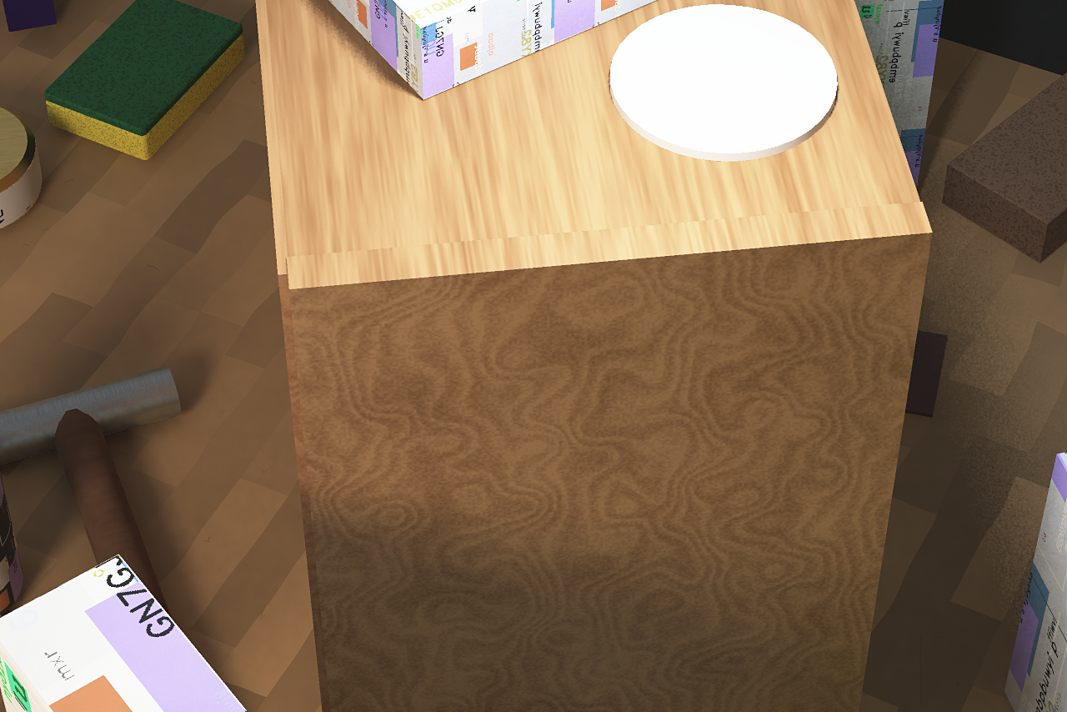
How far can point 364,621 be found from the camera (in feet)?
3.442

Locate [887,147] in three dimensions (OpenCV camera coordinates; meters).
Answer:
(0.130, -0.076, 0.959)

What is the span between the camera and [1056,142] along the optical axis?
147.6 cm

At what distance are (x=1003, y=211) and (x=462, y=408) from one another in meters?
0.575

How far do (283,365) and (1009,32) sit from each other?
0.558 metres

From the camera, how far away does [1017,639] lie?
122.1 centimetres

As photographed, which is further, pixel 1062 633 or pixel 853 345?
pixel 1062 633

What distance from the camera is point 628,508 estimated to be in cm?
101.8

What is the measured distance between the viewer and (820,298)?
0.945 meters

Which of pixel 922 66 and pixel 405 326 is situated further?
pixel 922 66

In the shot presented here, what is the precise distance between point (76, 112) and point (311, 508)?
22.98 inches

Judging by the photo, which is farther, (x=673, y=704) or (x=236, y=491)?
(x=236, y=491)

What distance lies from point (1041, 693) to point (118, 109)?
0.635 metres

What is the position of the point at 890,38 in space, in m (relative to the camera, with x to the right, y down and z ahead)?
(0.190, -0.169, 1.387)

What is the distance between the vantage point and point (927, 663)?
126.5cm

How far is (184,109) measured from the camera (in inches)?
60.14

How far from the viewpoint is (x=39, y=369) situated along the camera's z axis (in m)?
1.399
